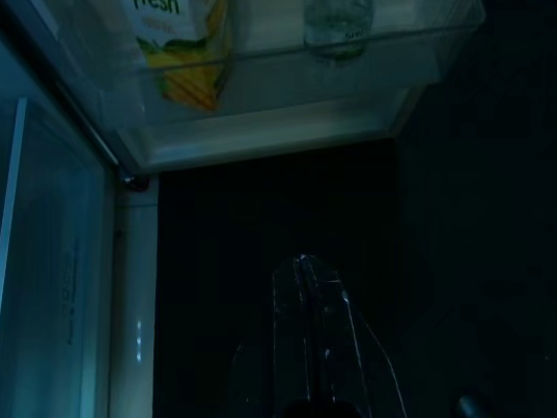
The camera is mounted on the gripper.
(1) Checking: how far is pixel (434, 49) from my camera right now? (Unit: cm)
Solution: 44.9 centimetres
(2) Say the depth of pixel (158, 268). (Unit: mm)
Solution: 700 millimetres
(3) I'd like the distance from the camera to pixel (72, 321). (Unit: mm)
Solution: 551 millimetres
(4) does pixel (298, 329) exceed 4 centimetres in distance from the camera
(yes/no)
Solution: yes
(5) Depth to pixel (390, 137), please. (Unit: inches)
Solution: 30.4 inches
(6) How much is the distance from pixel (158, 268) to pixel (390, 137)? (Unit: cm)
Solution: 47.0 centimetres
